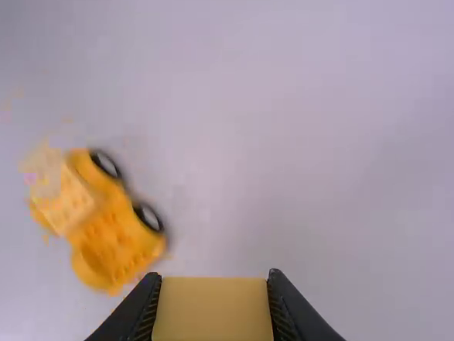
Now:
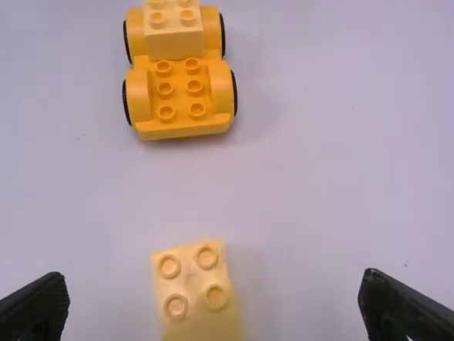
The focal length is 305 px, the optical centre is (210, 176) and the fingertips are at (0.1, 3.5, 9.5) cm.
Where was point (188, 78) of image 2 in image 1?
[113, 231]
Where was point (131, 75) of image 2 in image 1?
[74, 265]
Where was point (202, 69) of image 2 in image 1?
[115, 218]
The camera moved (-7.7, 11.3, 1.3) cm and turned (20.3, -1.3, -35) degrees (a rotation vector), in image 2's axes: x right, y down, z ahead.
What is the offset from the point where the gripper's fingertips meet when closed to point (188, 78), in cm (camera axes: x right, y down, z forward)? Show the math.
In image 1: (113, 231)
Lens distortion: small
Without the rotation = (113, 231) rotated by (-20.3, 1.3, 35) degrees = (62, 273)
Shift in y = 273 − 78 = 195 px
Pixels from centre = 273 − 176 = 97 px
Depth = (focal length × move down − pixels from centre × move ahead) ÷ shift = (305 × 11.3 − 97 × 1.3) ÷ 195 = (3446.5 − 126.1) ÷ 195 = 3320.4 ÷ 195 = 17.0 cm
Right of the camera = (x − centre x) × depth ÷ focal length = (188 − 210) × 17.0 ÷ 305 = -1.2 cm
Down from the camera = (y − centre y) × depth ÷ focal length = (78 − 176) × 17.0 ÷ 305 = -5.5 cm
From the fingertips = (right, down, depth) − fingertips = (-1.2, -5.5, 17.0) − (0.1, 3.5, 9.5) = (-1.3, -9.0, 7.5) cm
If I closed now, would that point be between the fingertips? no
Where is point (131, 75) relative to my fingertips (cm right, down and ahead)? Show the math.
In image 1: (74, 265)
Lens distortion: small
Without the rotation = (74, 265) rotated by (-20.3, 1.3, 35) degrees = (2, 279)
Shift in y = 279 − 75 = 204 px
Pixels from centre = 279 − 176 = 103 px
Depth = (focal length × move down − pixels from centre × move ahead) ÷ shift = (305 × 11.3 − 103 × 1.3) ÷ 204 = (3446.5 − 133.9) ÷ 204 = 3312.6 ÷ 204 = 16.2 cm
Right of the camera = (x − centre x) × depth ÷ focal length = (131 − 210) × 16.2 ÷ 305 = -4.2 cm
Down from the camera = (y − centre y) × depth ÷ focal length = (75 − 176) × 16.2 ÷ 305 = -5.4 cm
From the fingertips = (right, down, depth) − fingertips = (-4.2, -5.4, 16.2) − (0.1, 3.5, 9.5) = (-4.3, -8.9, 6.7) cm
If I closed now, would that point be between the fingertips? no
